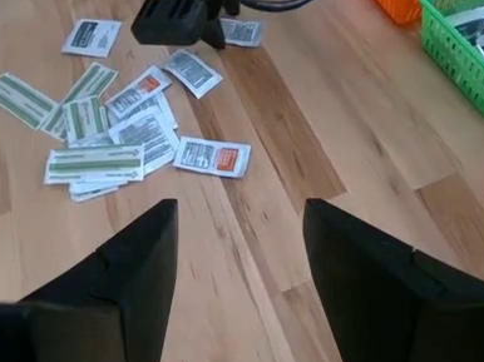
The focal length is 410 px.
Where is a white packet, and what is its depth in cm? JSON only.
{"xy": [207, 157], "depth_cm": 34.8}
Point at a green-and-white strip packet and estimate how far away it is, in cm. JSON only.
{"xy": [9, 92], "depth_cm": 42.4}
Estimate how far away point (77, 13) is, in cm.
46.4
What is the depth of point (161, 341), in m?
0.086
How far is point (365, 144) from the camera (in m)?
0.331
